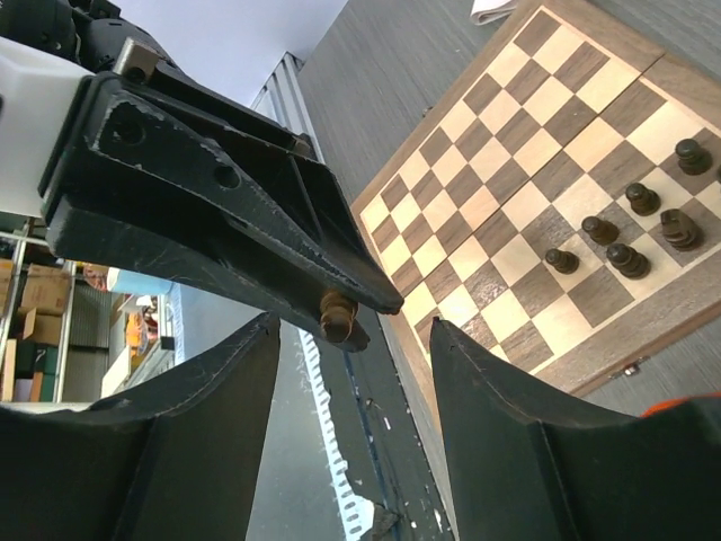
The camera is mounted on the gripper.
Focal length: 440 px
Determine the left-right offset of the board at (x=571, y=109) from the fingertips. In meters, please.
right: 0.156
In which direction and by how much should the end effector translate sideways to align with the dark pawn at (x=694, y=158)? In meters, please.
right: 0.187
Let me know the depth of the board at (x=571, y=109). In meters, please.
0.322
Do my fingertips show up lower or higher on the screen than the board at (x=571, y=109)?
lower
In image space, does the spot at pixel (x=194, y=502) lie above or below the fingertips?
below
